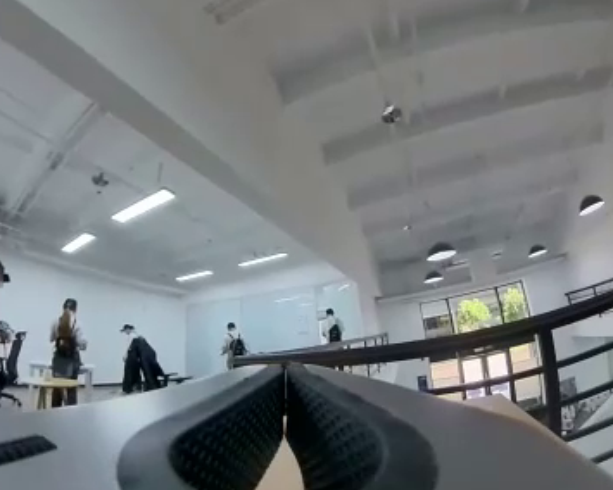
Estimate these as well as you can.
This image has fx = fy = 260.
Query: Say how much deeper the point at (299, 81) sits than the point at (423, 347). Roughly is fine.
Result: ~1.6m.
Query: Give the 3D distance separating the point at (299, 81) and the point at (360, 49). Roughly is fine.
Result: ~0.8m.
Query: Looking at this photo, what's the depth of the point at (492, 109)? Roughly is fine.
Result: ~3.2m.
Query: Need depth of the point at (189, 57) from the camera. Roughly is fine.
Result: ~1.4m.
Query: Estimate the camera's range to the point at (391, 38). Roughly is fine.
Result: ~2.3m.
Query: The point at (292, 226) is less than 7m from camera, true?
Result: Yep.
